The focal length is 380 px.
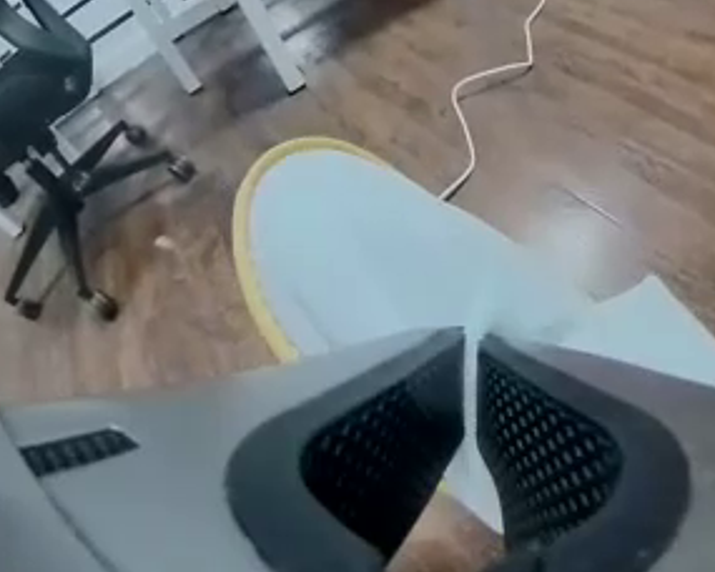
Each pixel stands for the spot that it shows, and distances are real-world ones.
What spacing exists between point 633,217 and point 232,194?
2.919ft

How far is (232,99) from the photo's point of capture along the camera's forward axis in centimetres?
116.3

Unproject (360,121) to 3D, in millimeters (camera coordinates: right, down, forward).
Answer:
(-9, -395, 887)

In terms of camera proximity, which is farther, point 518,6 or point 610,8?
point 518,6

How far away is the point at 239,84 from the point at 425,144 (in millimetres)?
793

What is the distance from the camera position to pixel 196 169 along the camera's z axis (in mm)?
1057

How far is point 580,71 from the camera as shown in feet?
2.213

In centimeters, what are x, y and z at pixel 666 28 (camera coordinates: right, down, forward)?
(79.1, -62.7, 60.2)

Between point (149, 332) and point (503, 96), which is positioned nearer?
point (503, 96)

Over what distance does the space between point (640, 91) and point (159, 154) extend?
121.8cm

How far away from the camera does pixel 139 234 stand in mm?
1037

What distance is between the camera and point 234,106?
1.137 m

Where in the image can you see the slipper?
(367, 247)

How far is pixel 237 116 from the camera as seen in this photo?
1.102 metres

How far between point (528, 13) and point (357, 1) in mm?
713

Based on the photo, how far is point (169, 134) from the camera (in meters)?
1.215

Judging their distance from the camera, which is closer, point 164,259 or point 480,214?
point 480,214

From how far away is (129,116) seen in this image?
55.82 inches
